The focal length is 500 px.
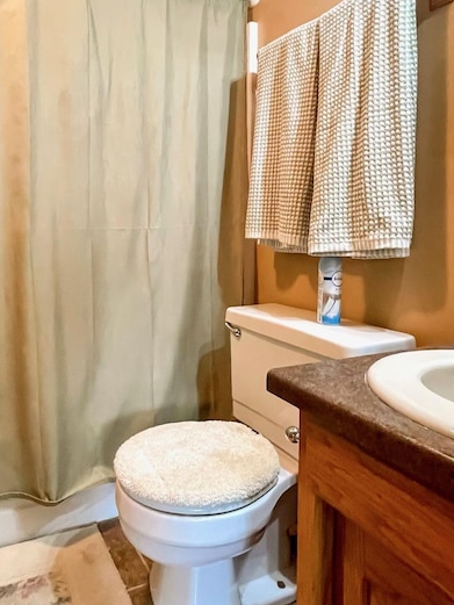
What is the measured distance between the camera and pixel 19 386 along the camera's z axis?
151 centimetres

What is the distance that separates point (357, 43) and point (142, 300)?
0.95 m

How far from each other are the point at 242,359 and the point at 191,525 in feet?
1.77

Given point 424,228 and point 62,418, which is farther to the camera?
point 62,418

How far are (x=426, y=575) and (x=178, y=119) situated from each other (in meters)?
1.48

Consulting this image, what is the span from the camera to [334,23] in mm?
1200

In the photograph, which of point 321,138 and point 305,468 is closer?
point 305,468

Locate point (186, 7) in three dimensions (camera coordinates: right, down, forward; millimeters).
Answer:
(-131, -934, 1635)

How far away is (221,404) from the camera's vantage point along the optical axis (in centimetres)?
179

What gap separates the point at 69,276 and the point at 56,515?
81cm

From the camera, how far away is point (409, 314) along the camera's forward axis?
118cm

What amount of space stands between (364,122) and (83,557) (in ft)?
4.79

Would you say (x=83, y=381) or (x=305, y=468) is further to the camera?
(x=83, y=381)

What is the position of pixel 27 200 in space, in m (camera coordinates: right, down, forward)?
(-0.58, -0.29, 1.45)

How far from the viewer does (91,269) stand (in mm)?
1568

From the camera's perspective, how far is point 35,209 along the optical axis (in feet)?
4.85

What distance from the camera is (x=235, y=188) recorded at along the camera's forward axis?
176 centimetres

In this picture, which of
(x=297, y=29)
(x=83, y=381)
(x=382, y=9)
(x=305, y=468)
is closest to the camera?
(x=305, y=468)

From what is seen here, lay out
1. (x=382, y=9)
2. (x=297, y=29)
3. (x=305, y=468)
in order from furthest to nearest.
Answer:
(x=297, y=29) → (x=382, y=9) → (x=305, y=468)

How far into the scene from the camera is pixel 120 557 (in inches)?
59.4

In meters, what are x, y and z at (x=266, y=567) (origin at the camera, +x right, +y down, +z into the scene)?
(0.11, 0.74, 1.37)

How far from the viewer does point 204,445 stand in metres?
1.26

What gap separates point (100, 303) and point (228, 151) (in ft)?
2.24
